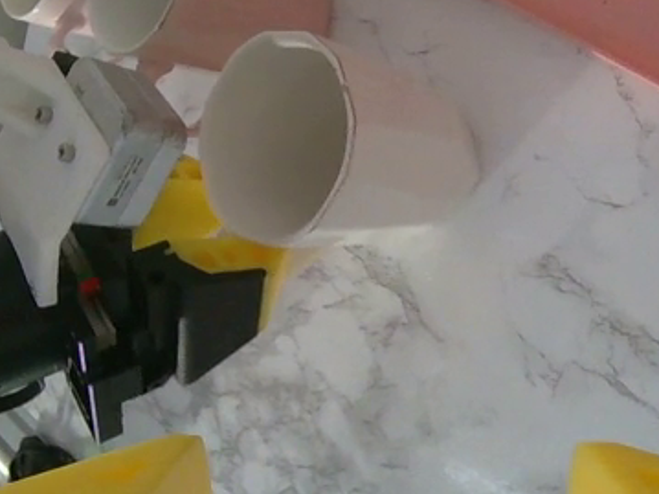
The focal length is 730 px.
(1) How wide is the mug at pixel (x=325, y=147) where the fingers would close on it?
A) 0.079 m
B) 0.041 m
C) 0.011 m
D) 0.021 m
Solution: A
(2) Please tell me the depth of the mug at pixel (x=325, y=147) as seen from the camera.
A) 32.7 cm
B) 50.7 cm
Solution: A
